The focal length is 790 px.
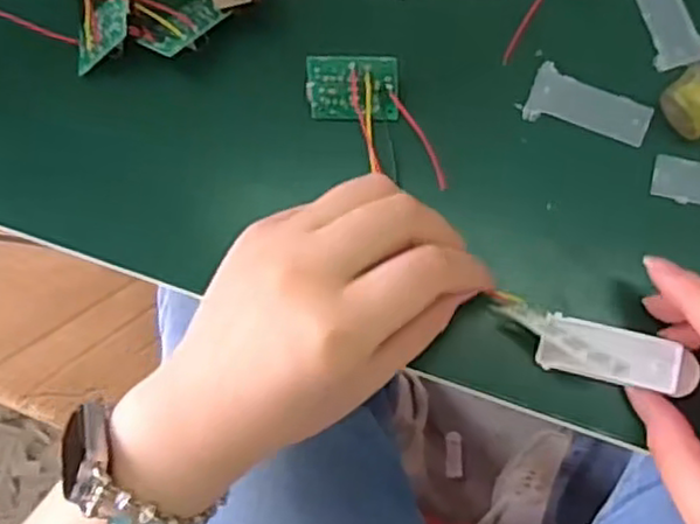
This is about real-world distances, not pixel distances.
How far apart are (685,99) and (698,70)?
0.01m

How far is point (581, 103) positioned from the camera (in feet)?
1.02

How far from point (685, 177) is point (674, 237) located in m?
0.02

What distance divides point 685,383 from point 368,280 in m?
0.13

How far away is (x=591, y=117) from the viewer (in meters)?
0.31

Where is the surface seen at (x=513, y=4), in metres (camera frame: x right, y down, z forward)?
(0.068, -0.106, 0.321)

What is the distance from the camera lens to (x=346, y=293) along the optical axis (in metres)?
0.24

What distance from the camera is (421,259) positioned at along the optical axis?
0.25 m

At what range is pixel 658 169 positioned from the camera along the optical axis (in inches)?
11.88

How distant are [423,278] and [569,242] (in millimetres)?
84

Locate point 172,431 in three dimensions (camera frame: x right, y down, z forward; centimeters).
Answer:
(-6.0, 5.8, 27.4)

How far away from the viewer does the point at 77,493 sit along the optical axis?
0.27 metres

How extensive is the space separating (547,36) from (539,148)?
47 mm

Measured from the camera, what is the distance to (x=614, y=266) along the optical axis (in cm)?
30.1

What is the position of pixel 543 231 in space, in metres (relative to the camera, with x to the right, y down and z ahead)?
(0.077, -0.012, 0.307)

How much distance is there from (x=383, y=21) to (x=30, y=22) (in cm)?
15.1

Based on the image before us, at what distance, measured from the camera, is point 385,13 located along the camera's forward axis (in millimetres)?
326

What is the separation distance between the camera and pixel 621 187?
30.3 centimetres
